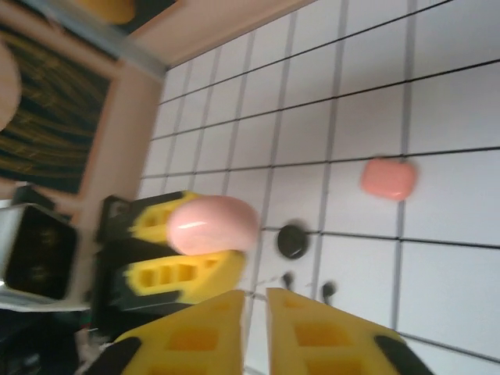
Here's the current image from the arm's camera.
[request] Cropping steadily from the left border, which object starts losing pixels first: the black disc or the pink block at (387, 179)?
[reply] the black disc
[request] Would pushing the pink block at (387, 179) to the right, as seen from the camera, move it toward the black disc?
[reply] no
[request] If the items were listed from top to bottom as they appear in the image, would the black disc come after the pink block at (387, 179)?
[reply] yes
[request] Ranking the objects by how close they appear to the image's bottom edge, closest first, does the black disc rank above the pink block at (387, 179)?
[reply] yes
